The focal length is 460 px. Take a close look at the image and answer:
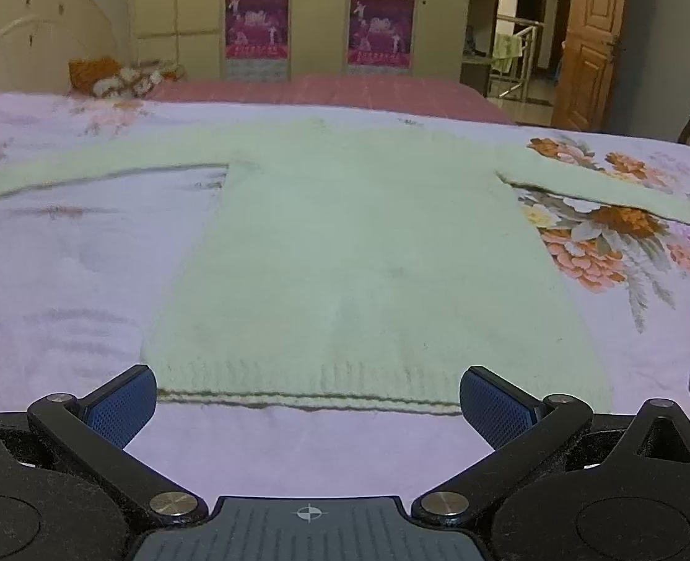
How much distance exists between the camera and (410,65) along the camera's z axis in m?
2.755

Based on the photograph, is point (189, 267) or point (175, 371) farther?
point (189, 267)

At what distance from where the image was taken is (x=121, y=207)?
0.468 m

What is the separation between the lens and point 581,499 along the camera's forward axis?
0.196 feet

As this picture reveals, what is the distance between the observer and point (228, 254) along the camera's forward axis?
0.403 metres

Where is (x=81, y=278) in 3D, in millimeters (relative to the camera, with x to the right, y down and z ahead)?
(-234, 0, 361)

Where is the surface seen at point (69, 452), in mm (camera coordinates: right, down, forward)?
(-50, 33, 70)

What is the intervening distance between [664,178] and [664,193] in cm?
8.4

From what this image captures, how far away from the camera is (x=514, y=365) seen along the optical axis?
1.047ft

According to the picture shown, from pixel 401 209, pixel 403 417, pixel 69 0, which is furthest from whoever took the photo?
pixel 69 0

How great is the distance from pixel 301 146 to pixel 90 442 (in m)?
0.600

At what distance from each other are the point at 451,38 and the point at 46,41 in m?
2.385

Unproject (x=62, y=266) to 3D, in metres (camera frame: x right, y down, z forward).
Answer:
(-0.264, -0.011, 0.374)

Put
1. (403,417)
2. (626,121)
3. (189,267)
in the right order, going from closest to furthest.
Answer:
(403,417), (189,267), (626,121)

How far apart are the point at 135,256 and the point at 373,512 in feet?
1.278

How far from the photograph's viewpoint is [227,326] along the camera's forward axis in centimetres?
33.2

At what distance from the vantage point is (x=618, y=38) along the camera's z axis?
245.1 centimetres

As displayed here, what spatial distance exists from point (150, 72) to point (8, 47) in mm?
1294

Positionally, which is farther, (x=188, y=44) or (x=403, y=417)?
(x=188, y=44)

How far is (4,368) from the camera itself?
0.269 metres

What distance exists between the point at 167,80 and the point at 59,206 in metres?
2.432

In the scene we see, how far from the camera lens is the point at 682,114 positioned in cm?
220.6

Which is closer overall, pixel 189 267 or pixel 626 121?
pixel 189 267
